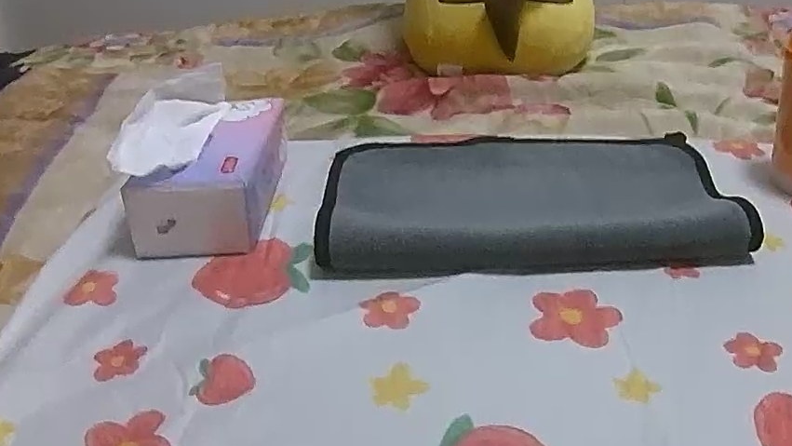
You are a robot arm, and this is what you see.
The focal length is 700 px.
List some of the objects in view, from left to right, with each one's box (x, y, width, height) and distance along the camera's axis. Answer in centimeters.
tissue box: [122, 100, 164, 158], 41.8 cm
gray folded mat: [315, 135, 448, 142], 48.1 cm

